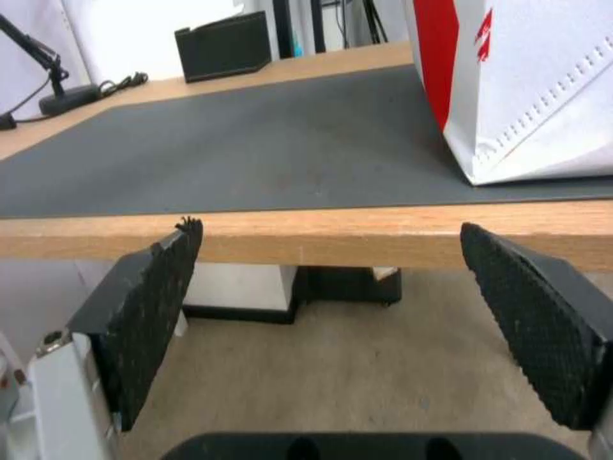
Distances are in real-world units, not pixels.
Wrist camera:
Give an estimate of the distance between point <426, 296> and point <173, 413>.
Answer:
41.0 inches.
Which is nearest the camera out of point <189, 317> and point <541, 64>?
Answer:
Point <541, 64>.
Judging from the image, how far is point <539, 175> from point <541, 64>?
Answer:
2.2 inches.
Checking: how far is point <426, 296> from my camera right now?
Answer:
51.7 inches.
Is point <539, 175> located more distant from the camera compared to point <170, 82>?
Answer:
No.
